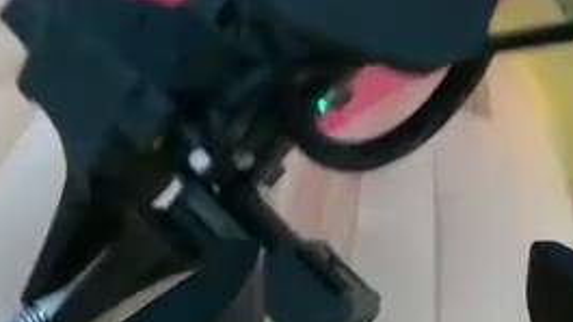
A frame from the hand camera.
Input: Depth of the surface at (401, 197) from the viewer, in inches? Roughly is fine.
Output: 15in
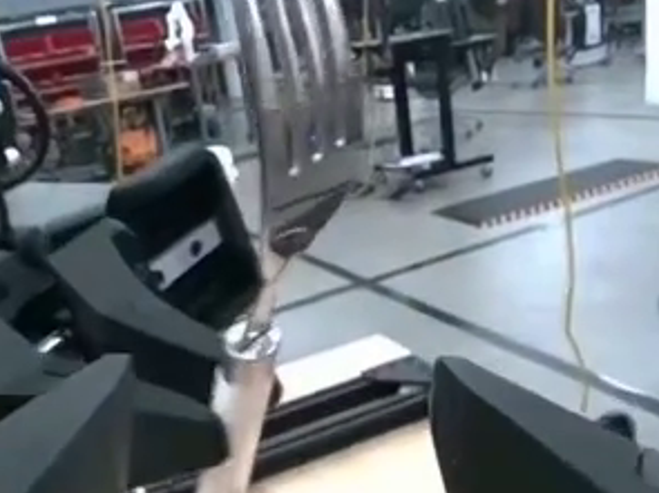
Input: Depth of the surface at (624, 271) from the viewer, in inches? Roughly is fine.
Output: 125in
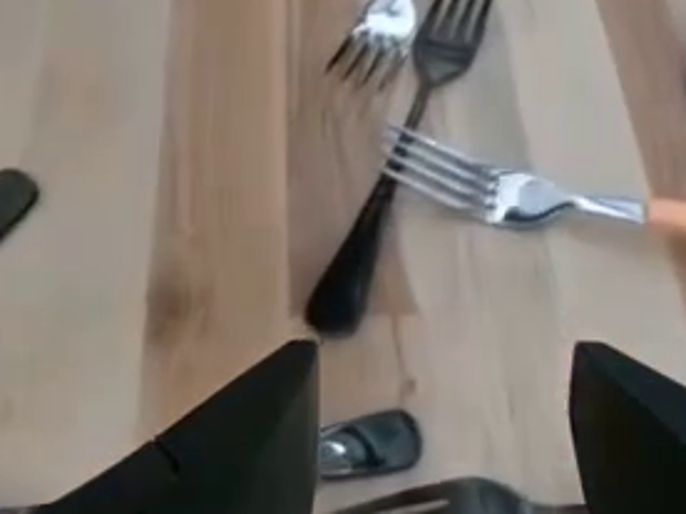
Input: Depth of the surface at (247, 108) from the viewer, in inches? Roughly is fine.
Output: 11in
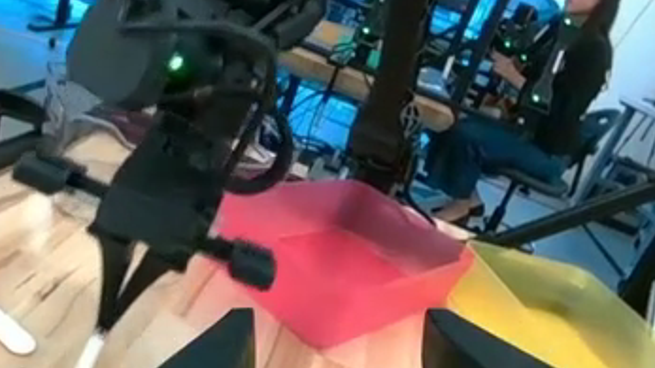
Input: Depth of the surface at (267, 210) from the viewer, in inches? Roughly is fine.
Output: 25in
